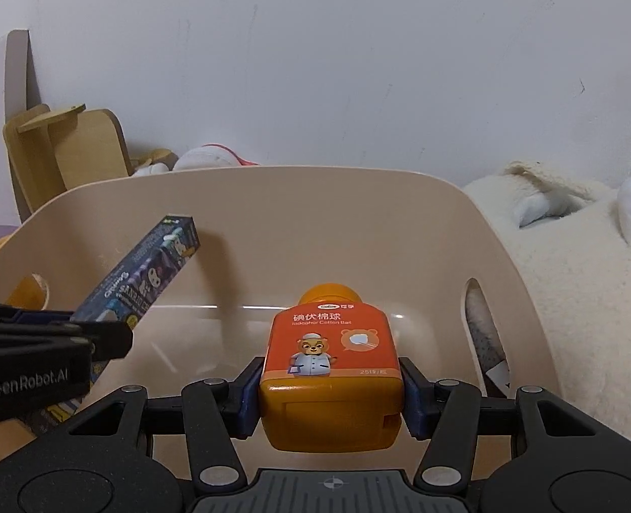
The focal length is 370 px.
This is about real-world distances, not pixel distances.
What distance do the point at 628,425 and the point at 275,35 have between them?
414mm

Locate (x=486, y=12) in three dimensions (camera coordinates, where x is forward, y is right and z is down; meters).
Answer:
(0.270, 0.153, -0.229)

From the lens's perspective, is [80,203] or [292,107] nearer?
[80,203]

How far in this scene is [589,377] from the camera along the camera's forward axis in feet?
0.46

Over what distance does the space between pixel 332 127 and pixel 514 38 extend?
210 millimetres

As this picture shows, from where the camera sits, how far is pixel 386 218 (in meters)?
0.24

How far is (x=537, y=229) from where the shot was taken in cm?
20.1

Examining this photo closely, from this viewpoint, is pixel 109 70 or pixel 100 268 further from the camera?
pixel 109 70

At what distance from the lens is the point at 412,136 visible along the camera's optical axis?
14.33 inches

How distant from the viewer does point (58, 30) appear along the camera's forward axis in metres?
0.35

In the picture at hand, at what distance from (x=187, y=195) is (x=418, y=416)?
0.21 m

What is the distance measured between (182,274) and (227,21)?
0.26 m

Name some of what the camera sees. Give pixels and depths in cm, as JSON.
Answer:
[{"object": "orange bottle", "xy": [332, 354], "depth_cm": 12.1}, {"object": "cream plush", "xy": [626, 288], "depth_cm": 13.7}]

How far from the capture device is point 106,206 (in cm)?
25.1

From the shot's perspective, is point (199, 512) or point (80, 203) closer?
point (199, 512)

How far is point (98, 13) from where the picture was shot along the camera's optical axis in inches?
13.21

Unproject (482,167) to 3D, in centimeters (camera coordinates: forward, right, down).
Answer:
(36.3, 17.4, -9.5)

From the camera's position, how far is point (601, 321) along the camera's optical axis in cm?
14.0
